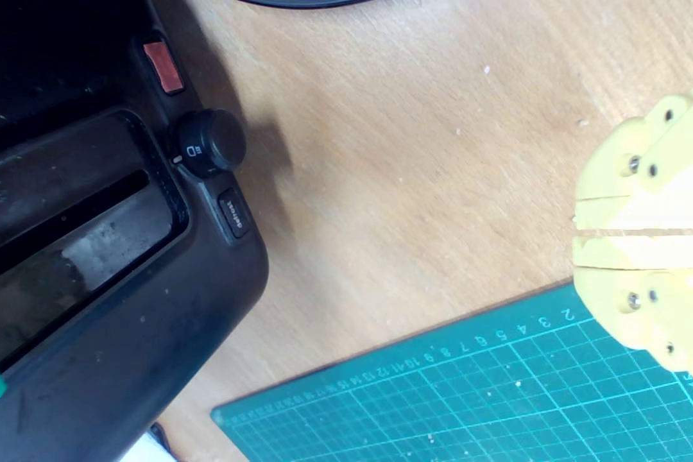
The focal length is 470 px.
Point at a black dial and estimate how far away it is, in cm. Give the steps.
Location: (210, 129)
Opposite edges: (178, 139), (246, 148)
Size in the image = sqrt((246 - 178)^2 + (148 - 139)^2) = 69 px
True size ≈ 3.8 cm
Depth = focal length * true size / size in the image = 470 * 3.8 / 69 = 25.9 cm
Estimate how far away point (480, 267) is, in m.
0.301
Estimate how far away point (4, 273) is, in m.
0.180
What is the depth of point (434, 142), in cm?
27.9
